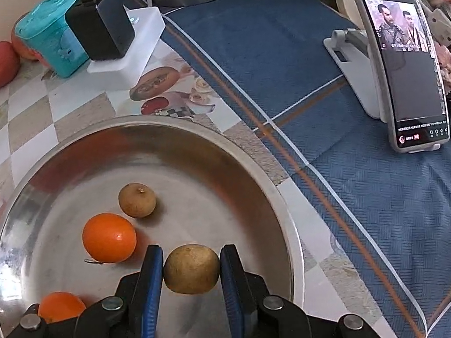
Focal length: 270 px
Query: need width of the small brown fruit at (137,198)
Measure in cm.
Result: About 2.6 cm, judging by the image.
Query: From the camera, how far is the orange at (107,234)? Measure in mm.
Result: Looks like 163 mm.
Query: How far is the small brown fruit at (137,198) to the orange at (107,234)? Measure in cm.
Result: Roughly 3.2 cm.
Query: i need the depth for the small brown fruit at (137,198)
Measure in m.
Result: Somewhere near 0.180 m.
